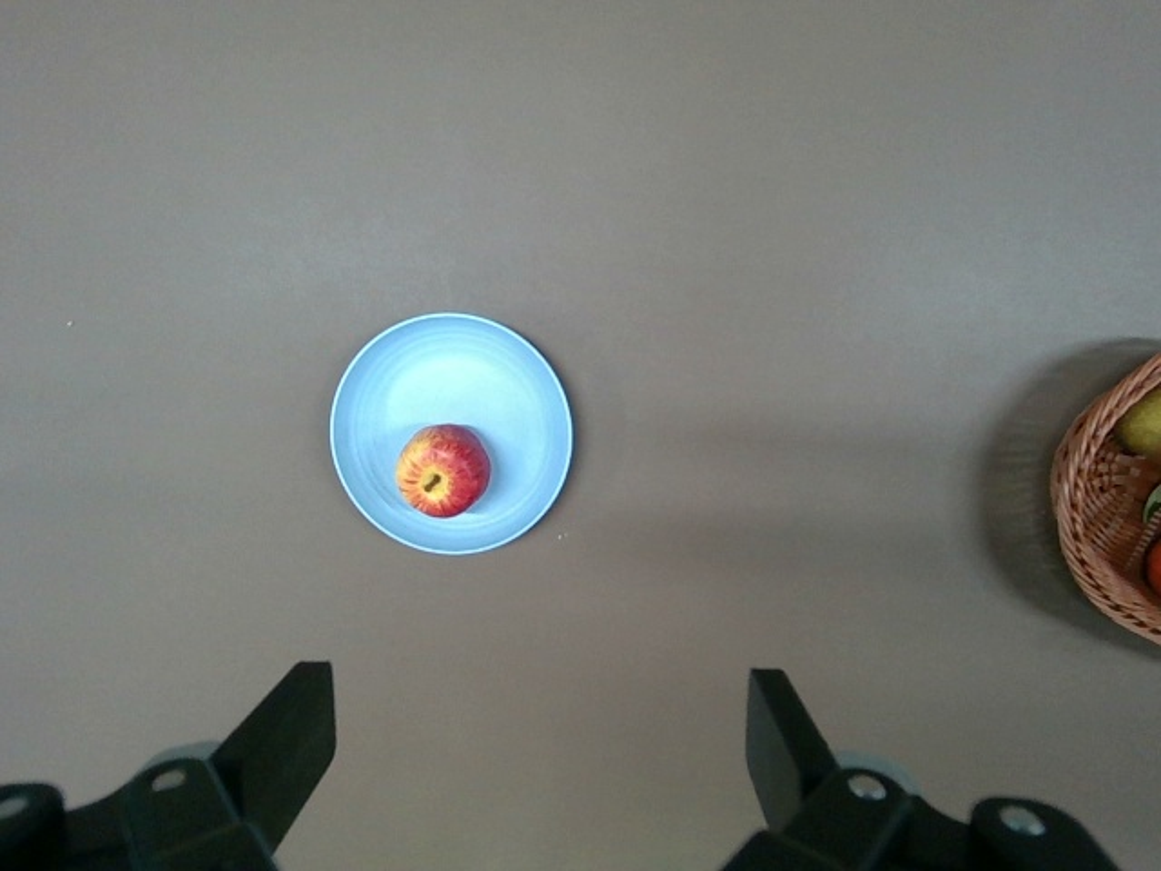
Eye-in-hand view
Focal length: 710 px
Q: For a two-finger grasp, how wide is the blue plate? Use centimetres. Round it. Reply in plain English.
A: Looks like 20 centimeters.
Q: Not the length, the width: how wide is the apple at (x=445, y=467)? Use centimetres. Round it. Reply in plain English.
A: The apple at (x=445, y=467): about 7 centimeters.
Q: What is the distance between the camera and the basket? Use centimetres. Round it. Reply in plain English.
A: That's 57 centimeters.
